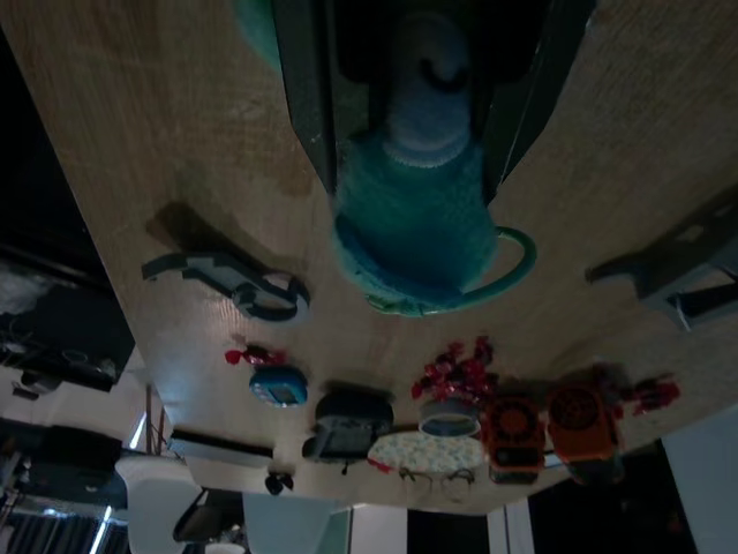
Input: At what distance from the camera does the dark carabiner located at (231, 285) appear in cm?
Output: 35.9
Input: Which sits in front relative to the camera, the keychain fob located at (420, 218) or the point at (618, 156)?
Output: keychain fob located at (420, 218)
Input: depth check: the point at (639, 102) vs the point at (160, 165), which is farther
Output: point at (160, 165)
